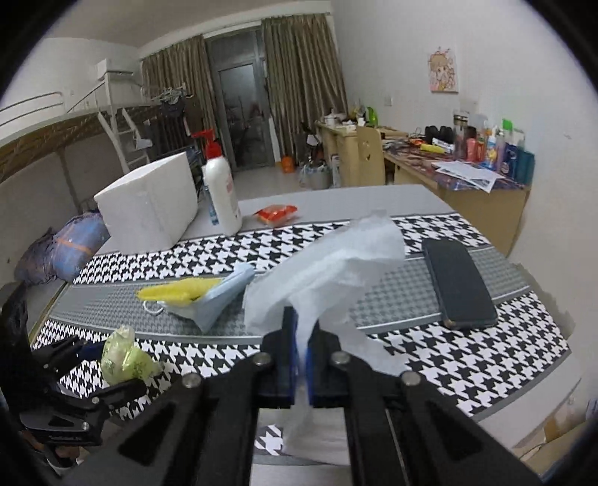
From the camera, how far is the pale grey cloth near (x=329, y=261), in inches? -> roughly 4.3 in
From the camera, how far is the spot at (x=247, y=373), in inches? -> roughly 2.8 in
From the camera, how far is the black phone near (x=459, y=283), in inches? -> roughly 9.1 in
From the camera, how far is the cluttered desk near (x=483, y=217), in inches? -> roughly 24.0 in
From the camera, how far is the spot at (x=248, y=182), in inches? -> roughly 124.9 in
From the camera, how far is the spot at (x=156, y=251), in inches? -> roughly 15.9 in
